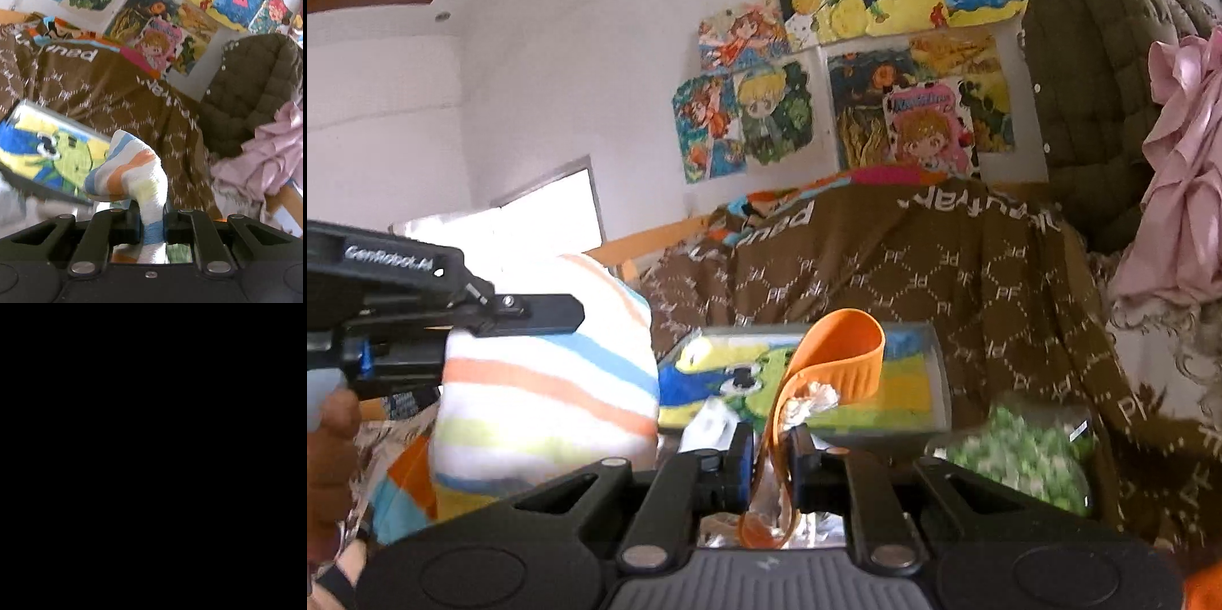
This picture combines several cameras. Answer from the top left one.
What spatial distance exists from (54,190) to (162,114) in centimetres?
55.6

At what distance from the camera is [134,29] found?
1124mm

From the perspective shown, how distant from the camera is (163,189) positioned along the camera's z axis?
0.399 feet

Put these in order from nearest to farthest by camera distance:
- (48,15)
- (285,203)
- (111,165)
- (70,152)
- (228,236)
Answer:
(228,236), (111,165), (70,152), (285,203), (48,15)

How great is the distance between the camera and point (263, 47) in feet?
2.928

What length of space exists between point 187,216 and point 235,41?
3.797 feet

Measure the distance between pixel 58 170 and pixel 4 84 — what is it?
0.251 m

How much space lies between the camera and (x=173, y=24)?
3.731 feet

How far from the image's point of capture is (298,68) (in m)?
0.817

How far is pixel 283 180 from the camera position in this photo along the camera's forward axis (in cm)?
65.5

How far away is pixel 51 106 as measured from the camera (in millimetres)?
601

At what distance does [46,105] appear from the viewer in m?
0.595

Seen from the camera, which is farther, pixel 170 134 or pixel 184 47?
pixel 184 47

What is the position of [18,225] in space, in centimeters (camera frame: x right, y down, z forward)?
(-15.3, 8.6, 22.4)

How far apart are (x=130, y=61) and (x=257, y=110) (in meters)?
0.554

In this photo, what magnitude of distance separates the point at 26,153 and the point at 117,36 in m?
0.954

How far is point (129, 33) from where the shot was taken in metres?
1.131

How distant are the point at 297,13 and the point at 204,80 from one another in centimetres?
88.3

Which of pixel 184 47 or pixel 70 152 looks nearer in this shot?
pixel 70 152

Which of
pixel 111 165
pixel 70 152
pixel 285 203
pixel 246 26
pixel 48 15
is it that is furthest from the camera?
pixel 246 26

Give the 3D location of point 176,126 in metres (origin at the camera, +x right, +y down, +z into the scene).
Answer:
(0.088, -0.086, 0.812)

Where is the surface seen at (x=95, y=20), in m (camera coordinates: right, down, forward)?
(-0.305, -0.700, 1.075)

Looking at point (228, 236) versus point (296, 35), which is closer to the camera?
point (228, 236)
